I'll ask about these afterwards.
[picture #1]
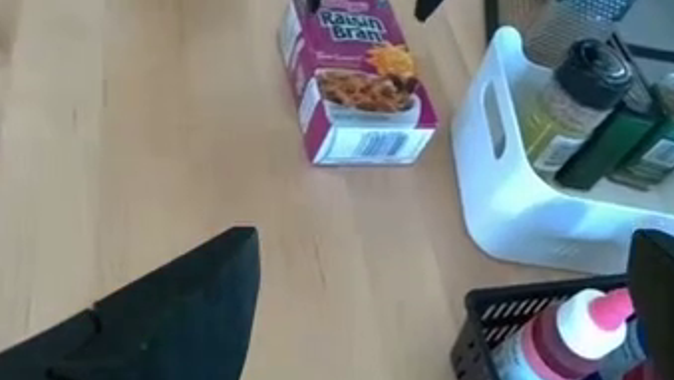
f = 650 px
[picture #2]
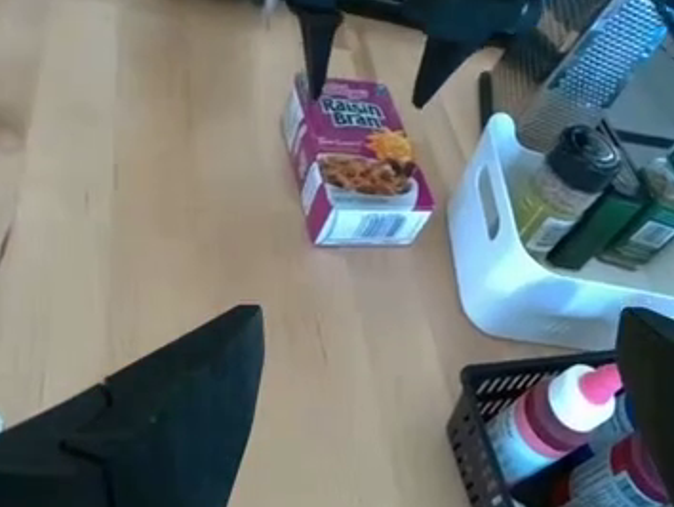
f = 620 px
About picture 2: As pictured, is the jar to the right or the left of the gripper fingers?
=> right
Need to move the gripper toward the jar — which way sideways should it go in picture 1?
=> right
